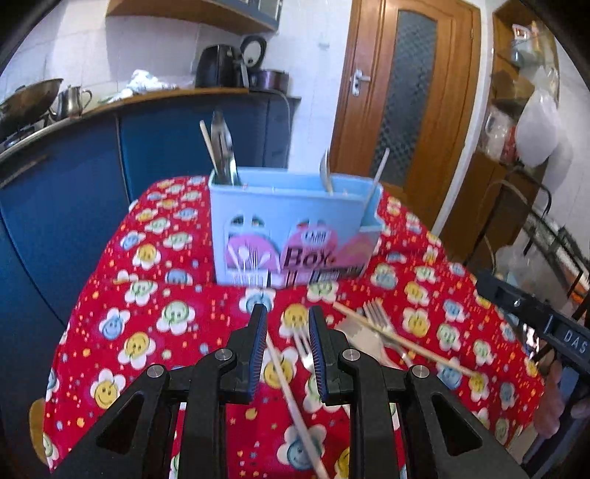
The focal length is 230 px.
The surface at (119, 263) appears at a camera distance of 24 cm.
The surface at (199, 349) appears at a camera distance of 18 cm.
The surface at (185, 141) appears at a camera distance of 65 cm.
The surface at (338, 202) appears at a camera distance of 20 cm.
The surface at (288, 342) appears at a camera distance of 20 cm.
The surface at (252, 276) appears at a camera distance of 24 cm.
